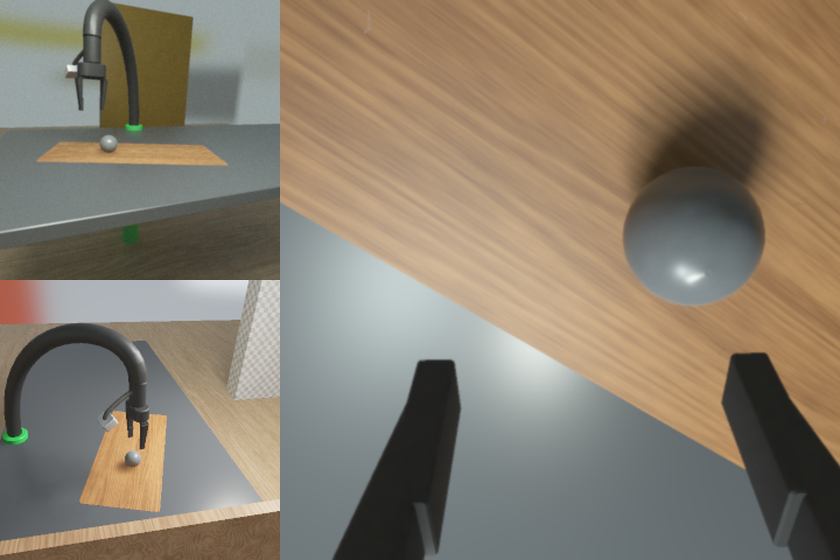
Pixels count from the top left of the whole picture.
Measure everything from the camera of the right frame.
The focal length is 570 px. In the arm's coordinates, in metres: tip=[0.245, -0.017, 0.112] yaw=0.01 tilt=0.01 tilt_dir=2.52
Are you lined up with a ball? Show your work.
Ball: pixel (693, 236)
Spot straight below the gripper: (570, 167)
Gap right in the image: about 0.043 m
Gap up in the image: about -0.006 m
Image right, in the arm's axes = (cos(yaw), sin(yaw)) = (cos(0.01), sin(0.01)) = (1.000, 0.010)
Image up, in the arm's axes = (-sin(yaw), cos(yaw)) = (-0.010, 1.000)
Move = gap right * image right + gap up * image up = 0.043 * (1.000, 0.010) + (-0.006) * (-0.010, 1.000) = (0.043, -0.006) m
New position = tip + move = (0.245, -0.017) + (0.043, -0.006) = (0.288, -0.023) m
Distance to move = sqrt(0.043^2 + (-0.006)^2) = 0.043 m
Lined up (within 0.02 m)? 0.043 >= 0.02, so no
